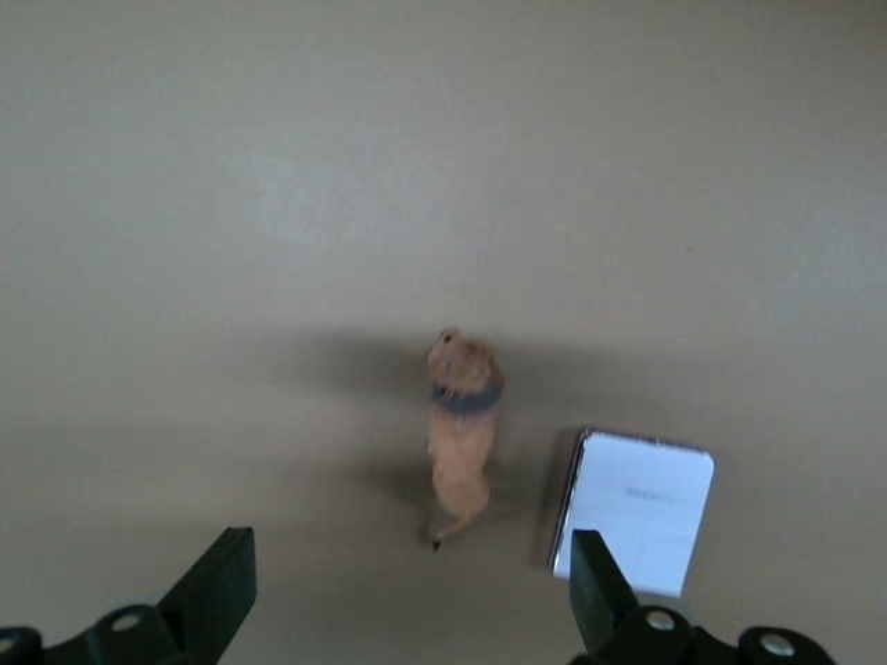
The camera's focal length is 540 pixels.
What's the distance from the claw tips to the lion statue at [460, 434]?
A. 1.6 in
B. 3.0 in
B
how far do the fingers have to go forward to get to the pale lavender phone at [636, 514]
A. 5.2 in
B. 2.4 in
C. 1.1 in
A
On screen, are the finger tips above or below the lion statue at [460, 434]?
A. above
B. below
B
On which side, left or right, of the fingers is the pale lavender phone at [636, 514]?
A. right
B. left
A
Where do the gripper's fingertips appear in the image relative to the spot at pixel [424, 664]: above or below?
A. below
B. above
B
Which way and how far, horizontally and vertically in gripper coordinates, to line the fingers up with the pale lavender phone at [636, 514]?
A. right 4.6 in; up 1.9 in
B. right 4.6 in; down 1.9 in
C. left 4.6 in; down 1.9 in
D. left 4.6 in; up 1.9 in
B
